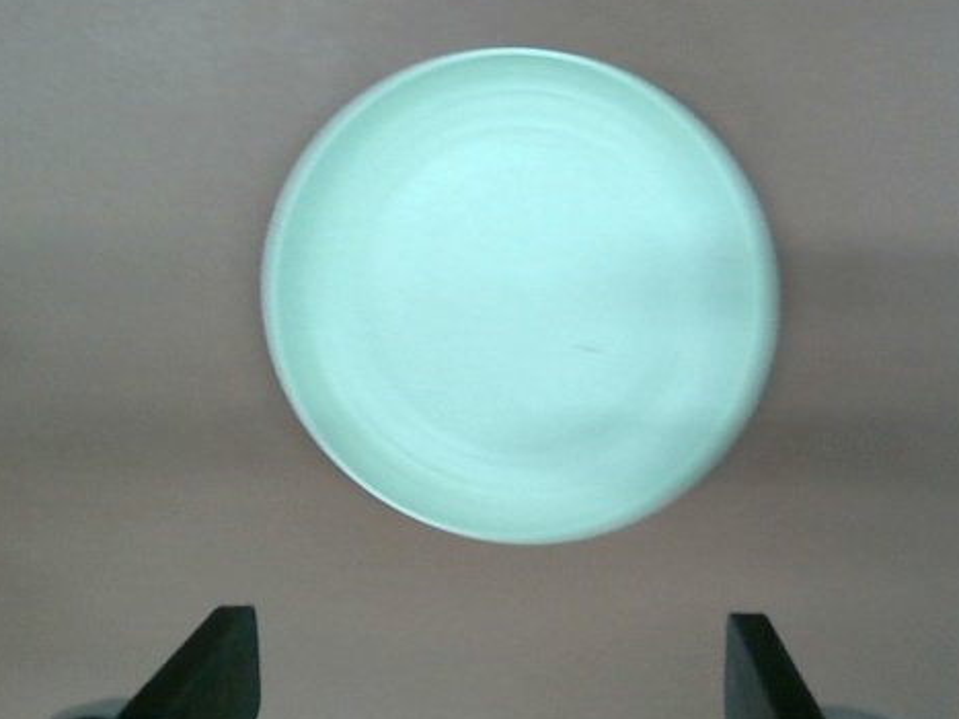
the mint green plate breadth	0.232 m
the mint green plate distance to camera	0.382 m
